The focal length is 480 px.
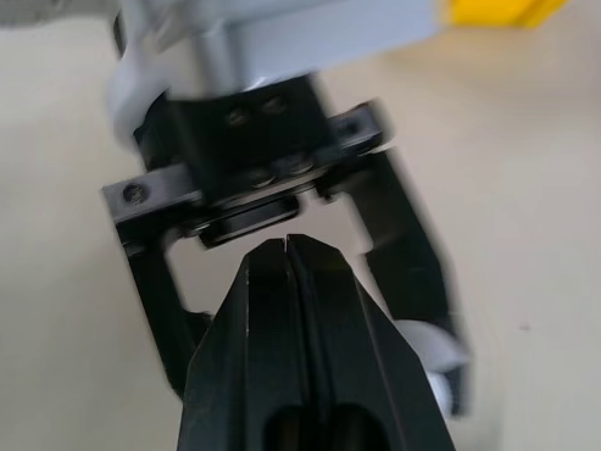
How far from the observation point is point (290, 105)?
128mm

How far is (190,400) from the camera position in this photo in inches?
2.42

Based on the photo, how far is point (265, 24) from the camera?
81 millimetres

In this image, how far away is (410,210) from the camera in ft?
0.477

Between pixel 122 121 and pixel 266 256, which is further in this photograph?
pixel 122 121

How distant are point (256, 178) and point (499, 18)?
13.77 inches

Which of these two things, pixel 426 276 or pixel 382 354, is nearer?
pixel 382 354

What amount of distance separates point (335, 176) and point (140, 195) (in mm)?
61

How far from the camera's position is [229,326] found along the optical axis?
68 millimetres

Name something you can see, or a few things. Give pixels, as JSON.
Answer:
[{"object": "case", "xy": [435, 362]}]

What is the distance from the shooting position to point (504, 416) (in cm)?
23.4

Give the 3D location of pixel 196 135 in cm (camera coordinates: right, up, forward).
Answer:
(-2.7, 2.3, 12.1)

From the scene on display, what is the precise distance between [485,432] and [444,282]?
0.411ft

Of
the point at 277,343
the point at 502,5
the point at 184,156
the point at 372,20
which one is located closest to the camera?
the point at 277,343

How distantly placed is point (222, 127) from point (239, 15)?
47 mm

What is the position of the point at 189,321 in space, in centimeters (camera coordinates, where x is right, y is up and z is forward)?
(-3.1, -2.7, 13.2)

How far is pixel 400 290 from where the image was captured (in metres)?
0.149

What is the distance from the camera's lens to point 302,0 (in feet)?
0.264
